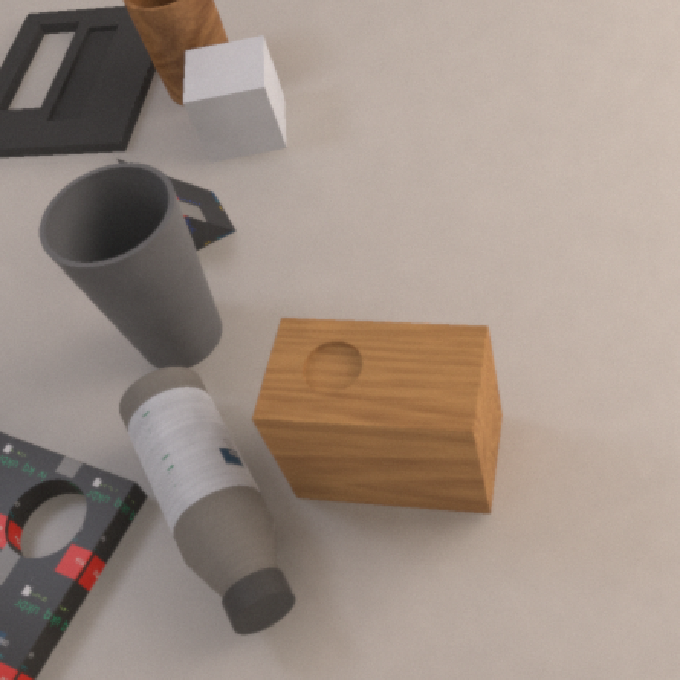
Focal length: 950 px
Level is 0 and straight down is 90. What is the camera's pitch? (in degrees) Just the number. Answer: 53
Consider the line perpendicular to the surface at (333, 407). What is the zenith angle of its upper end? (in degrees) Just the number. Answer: 0
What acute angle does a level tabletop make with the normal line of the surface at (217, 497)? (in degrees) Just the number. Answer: 75
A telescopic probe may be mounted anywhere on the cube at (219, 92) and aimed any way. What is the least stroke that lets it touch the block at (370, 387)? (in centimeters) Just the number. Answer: 20.3
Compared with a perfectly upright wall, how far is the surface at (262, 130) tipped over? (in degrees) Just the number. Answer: 0
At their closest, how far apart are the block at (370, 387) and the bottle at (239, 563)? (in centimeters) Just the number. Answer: 1.4
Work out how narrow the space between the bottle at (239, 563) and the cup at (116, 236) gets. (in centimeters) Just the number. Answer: 2.4
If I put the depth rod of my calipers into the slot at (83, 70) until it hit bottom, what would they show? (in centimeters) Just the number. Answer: 0.4
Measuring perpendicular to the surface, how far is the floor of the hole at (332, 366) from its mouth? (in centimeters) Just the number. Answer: 0.3
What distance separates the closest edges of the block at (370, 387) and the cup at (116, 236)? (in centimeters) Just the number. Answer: 6.9
